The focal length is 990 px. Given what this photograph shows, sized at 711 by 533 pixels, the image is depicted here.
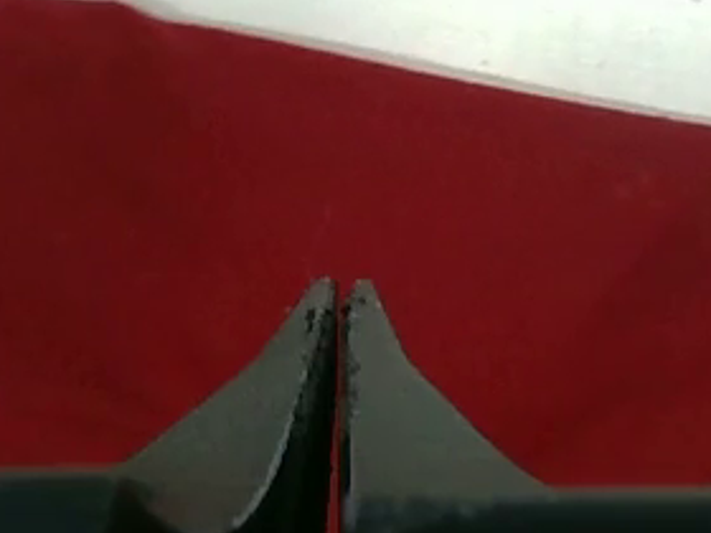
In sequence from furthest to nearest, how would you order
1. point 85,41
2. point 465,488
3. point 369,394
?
1. point 85,41
2. point 369,394
3. point 465,488

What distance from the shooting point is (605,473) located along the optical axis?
0.276m

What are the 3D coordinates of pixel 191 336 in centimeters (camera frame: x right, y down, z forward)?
(-4.0, 1.7, 24.7)

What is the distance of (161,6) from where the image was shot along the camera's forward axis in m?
0.245

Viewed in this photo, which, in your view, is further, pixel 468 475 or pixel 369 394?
pixel 369 394

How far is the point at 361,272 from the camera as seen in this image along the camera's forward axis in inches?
9.75

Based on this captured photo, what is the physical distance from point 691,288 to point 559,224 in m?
0.038

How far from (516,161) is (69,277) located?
113mm

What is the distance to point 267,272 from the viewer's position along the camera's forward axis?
0.808 ft

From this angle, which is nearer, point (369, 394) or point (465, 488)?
point (465, 488)

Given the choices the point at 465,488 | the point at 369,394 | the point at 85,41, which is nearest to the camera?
the point at 465,488

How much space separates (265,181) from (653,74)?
0.338 feet

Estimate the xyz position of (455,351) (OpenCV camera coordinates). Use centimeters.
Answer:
(2.6, 2.1, 25.3)

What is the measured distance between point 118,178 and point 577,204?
11.3 centimetres

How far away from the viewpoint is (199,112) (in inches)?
9.44

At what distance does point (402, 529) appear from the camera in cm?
3.4

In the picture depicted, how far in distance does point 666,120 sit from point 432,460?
18.1 centimetres

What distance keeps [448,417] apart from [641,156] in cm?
16.2

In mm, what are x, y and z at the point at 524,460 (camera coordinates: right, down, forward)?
(46, 53, 274)

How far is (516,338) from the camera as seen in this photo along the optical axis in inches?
9.92

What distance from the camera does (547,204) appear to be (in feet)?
0.799

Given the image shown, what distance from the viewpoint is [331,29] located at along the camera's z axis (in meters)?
0.247
